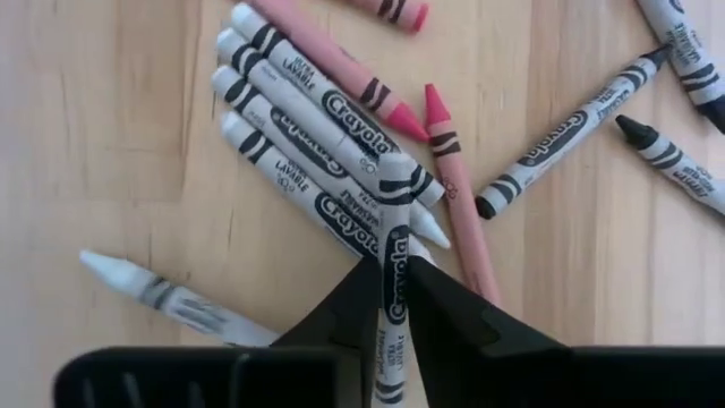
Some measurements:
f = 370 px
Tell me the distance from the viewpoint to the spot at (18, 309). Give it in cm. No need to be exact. around 10 cm
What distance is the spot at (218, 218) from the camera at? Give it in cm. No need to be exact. around 11 cm
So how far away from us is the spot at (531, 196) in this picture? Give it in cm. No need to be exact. around 12 cm
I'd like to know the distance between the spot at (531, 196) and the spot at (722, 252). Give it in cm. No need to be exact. around 8 cm
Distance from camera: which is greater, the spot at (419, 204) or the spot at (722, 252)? the spot at (722, 252)
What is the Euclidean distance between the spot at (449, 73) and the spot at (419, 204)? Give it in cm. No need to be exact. around 5 cm
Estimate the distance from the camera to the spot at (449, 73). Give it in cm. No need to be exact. around 12 cm
